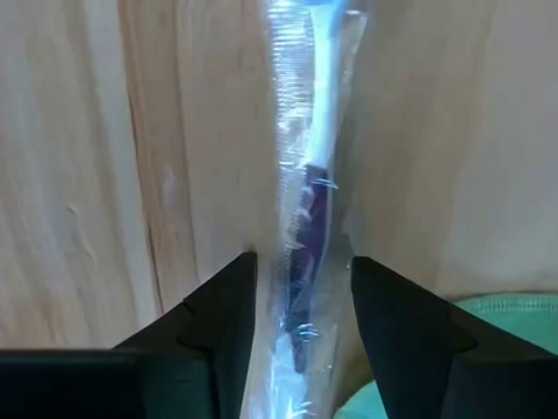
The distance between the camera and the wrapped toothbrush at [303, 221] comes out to 0.104 meters.
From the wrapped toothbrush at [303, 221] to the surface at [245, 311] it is 0.029 meters.
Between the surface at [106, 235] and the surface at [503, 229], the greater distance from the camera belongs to the surface at [503, 229].
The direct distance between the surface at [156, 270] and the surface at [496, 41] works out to 0.106 meters.
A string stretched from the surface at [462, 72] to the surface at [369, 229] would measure 0.047 meters.
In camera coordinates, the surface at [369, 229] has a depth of 0.110 meters.
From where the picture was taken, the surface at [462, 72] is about 0.097 meters away.
